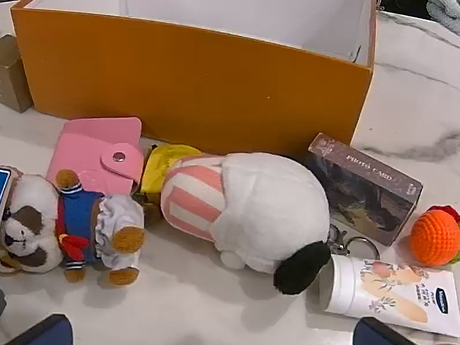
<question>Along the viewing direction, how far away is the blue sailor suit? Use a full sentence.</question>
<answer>The blue sailor suit lies at roughly 26.7 centimetres from the camera.</answer>
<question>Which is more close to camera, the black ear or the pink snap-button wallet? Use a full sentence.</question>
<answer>Of the pink snap-button wallet and the black ear, the one nearer the lens is the black ear.</answer>
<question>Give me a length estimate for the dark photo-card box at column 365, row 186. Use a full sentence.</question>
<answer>The span of the dark photo-card box at column 365, row 186 along its longest direction is 9.0 centimetres.</answer>
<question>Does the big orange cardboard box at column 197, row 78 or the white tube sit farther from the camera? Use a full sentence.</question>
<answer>Given the big orange cardboard box at column 197, row 78 and the white tube, the farther one from the lens is the big orange cardboard box.</answer>
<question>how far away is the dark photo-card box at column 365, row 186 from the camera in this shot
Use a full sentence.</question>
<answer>Relative to the camera, the dark photo-card box at column 365, row 186 sits at a depth of 29.6 centimetres.</answer>
